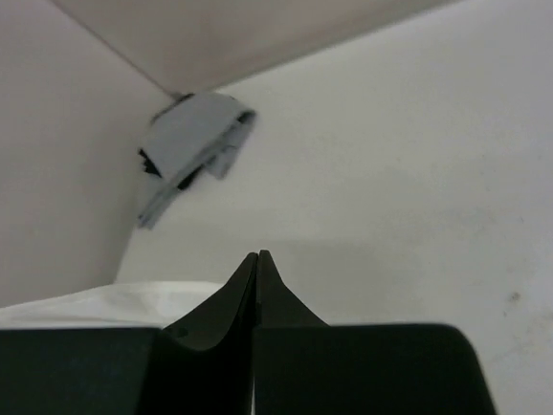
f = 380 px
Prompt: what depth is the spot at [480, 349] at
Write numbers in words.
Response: fourteen inches

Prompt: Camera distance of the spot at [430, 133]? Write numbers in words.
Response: nineteen inches

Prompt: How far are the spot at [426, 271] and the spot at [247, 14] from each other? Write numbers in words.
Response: twenty-two inches

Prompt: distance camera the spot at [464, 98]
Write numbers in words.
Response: eighteen inches

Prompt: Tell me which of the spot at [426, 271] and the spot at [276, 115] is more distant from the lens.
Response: the spot at [276, 115]

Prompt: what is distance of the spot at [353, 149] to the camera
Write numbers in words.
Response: twenty-one inches

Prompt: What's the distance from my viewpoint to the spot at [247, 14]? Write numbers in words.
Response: twenty-eight inches

